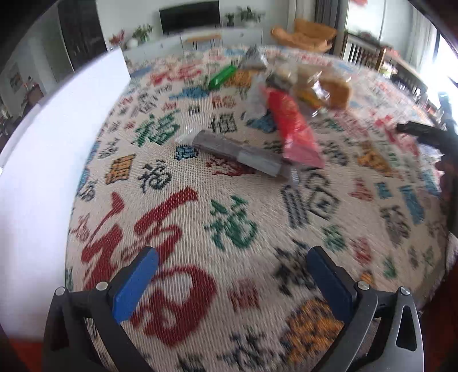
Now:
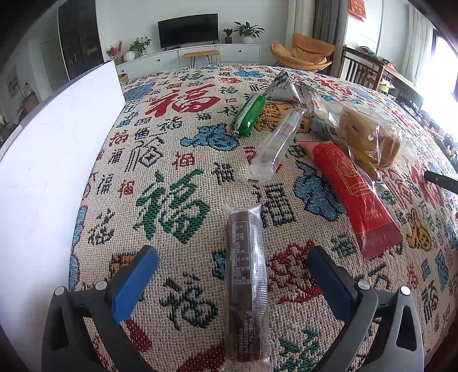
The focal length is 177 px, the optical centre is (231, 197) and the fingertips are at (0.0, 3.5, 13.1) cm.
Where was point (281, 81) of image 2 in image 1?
[253, 53]
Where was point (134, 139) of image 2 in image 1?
[137, 100]
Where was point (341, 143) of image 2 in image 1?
[293, 90]
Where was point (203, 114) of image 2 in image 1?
[188, 81]
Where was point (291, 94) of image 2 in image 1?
[260, 62]
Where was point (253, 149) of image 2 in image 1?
[218, 97]
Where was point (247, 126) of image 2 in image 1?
[215, 83]
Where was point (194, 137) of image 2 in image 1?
[178, 94]
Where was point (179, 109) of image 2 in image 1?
[171, 79]
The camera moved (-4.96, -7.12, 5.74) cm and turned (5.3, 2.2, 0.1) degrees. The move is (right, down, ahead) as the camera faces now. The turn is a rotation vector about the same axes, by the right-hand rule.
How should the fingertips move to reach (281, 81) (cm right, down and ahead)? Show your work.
Match in image 1: (253, 53)
Lens distortion: too large to triangulate
Depth by eye ≈ 22.5 cm
Right of the camera ≈ 7.8 cm
Down from the camera ≈ -18.0 cm
From the fingertips = (right, down, depth) - fingertips = (7.8, -18.0, 22.5) - (0.0, 3.5, 13.1) = (7.8, -21.5, 9.4) cm
Between the fingers? no
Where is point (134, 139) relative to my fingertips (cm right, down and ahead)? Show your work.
Match in image 1: (137, 100)
Lens distortion: too large to triangulate
Depth by eye ≈ 18.9 cm
Right of the camera ≈ -12.1 cm
Down from the camera ≈ -7.2 cm
From the fingertips = (right, down, depth) - fingertips = (-12.1, -7.2, 18.9) - (0.0, 3.5, 13.1) = (-12.1, -10.7, 5.8) cm
Between the fingers? no
